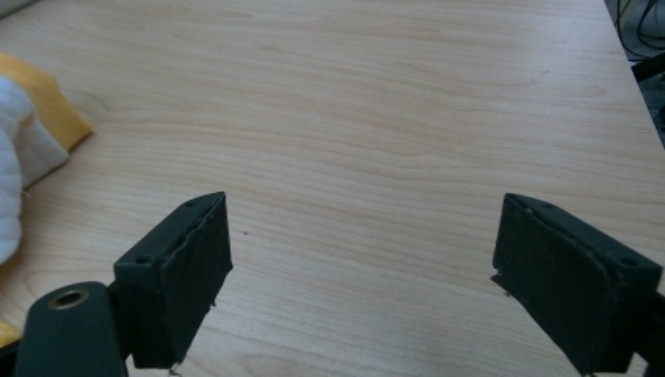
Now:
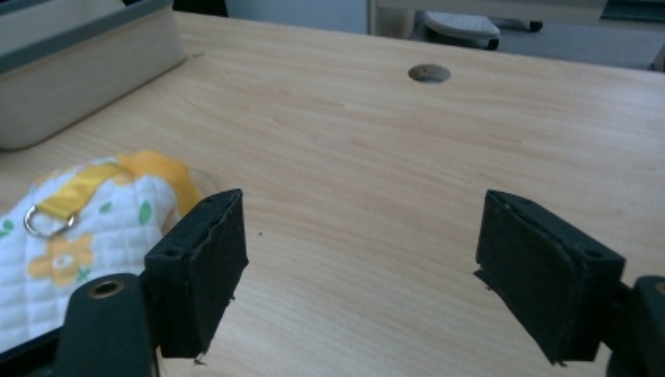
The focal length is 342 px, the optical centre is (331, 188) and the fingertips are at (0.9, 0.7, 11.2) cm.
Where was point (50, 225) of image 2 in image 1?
out of view
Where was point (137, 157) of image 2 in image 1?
out of view
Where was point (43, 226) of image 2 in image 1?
out of view
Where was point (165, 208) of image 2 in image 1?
[13, 110]
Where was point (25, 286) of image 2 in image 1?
out of view
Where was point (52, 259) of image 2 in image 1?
out of view
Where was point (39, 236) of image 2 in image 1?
out of view
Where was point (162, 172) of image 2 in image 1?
[9, 72]
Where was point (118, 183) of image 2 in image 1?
out of view
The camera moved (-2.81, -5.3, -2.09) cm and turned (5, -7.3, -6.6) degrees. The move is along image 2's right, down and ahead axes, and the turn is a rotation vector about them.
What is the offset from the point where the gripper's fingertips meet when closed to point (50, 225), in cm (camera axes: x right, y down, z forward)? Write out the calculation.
Match in image 1: out of view, so can't triangulate
Estimated depth ≈ 18.8 cm
Right of the camera ≈ -15.6 cm
Down from the camera ≈ 2.1 cm
Offset = (right, down, depth) - fingertips = (-15.6, 2.1, 18.8) - (0.9, 0.7, 11.2) = (-16.5, 1.4, 7.6) cm
Between the fingers? no
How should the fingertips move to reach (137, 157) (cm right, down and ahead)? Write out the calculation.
Match in image 1: out of view, so can't triangulate
Estimated depth ≈ 23.7 cm
Right of the camera ≈ -13.6 cm
Down from the camera ≈ -2.1 cm
Offset = (right, down, depth) - fingertips = (-13.6, -2.1, 23.7) - (0.9, 0.7, 11.2) = (-14.5, -2.8, 12.5) cm
Between the fingers? no
